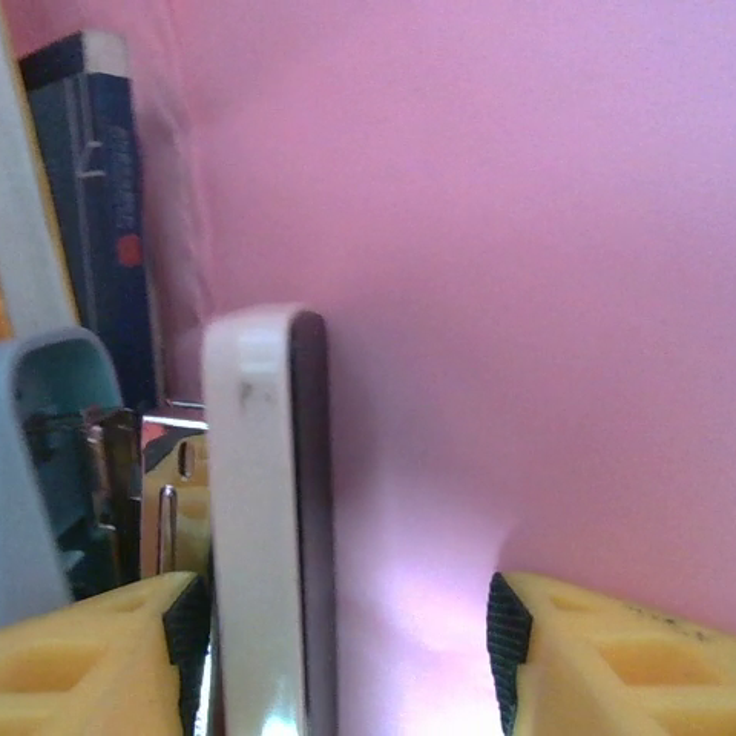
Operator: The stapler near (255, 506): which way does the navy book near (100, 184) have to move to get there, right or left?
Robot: right
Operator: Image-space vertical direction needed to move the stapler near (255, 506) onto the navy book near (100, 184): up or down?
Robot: up
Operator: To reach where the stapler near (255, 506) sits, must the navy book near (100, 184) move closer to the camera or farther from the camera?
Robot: closer
